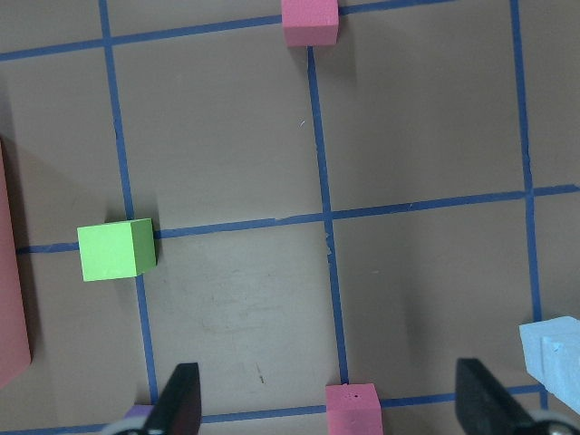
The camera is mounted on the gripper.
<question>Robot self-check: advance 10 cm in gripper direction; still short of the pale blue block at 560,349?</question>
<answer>yep</answer>
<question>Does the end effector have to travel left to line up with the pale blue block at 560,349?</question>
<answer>nope</answer>
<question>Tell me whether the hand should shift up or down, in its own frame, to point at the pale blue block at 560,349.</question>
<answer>down</answer>
